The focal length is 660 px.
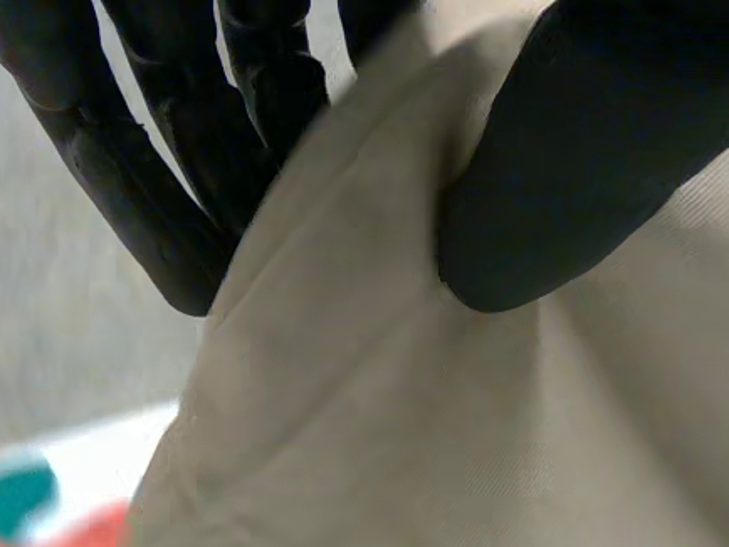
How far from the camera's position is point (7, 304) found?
2.038 feet

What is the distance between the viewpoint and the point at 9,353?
627 millimetres

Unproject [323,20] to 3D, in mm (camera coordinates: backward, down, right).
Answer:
(-710, -266, -44)

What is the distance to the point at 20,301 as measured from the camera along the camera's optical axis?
62.6 cm

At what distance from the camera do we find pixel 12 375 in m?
0.631

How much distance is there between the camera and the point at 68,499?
524mm

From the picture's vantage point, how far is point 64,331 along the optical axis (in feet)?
2.116

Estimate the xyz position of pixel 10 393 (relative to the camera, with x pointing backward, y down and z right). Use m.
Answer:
(-0.632, 0.117, -0.346)

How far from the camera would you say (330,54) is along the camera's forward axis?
0.718 metres

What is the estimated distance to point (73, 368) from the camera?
652 mm

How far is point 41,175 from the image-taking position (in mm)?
620

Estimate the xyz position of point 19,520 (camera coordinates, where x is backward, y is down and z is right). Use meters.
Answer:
(-0.468, 0.182, -0.253)
